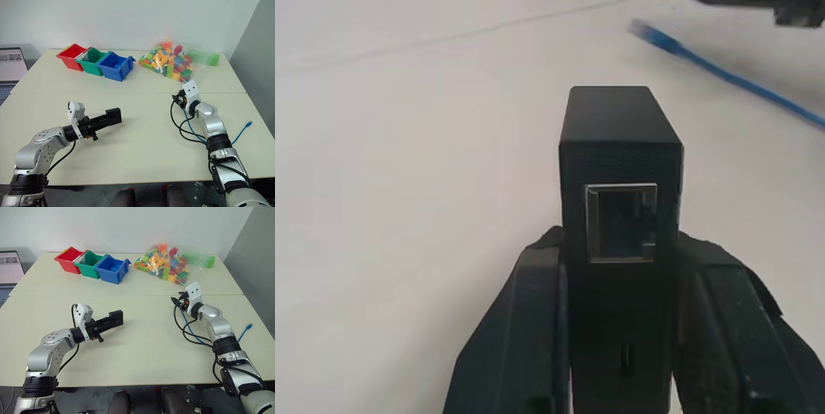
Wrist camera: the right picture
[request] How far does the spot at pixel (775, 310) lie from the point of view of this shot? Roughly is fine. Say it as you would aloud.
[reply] Seven centimetres.
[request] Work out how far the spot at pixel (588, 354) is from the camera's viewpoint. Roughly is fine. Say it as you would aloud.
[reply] Nine centimetres.
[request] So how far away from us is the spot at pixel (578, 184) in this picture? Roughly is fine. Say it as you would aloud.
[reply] Eight centimetres.
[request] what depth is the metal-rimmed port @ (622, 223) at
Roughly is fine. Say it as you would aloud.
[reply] Eight centimetres.
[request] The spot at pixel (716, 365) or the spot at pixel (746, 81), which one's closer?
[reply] The spot at pixel (716, 365).
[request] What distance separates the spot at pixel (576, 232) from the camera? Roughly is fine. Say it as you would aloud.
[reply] Eight centimetres.
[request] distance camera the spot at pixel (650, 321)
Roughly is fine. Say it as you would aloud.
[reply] Eight centimetres.
